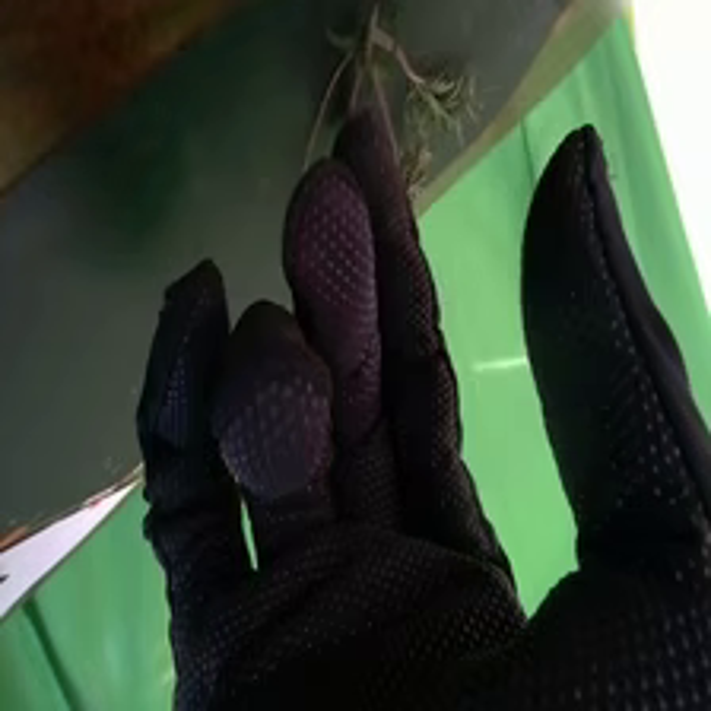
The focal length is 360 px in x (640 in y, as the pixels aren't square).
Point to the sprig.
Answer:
(433,109)

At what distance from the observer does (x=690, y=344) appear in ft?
1.74
